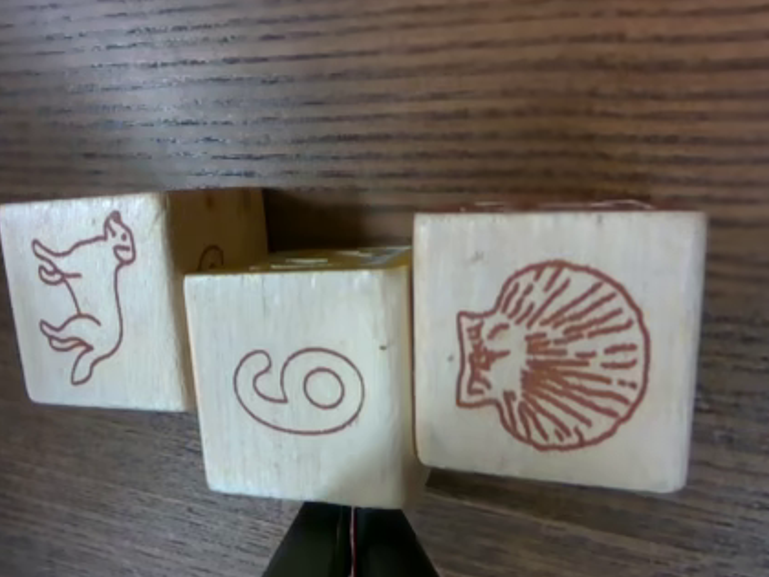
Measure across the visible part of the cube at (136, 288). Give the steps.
Physical size ≈ 3.0 cm
Edge pixels: (129, 194), (146, 410)
Size in the image = √((146 - 129)² + (410 - 194)²) = 217 px
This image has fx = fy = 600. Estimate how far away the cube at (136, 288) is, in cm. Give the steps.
Distance from the camera = focal length × physical size / size in the image = 600 × 3.0 / 217 = 8.3 cm
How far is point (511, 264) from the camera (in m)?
0.062
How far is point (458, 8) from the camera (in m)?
0.088
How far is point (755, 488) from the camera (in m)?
0.087
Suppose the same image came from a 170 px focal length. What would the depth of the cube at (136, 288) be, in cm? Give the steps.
Distance from the camera = focal length × physical size / size in the image = 170 × 3.0 / 217 = 2.4 cm
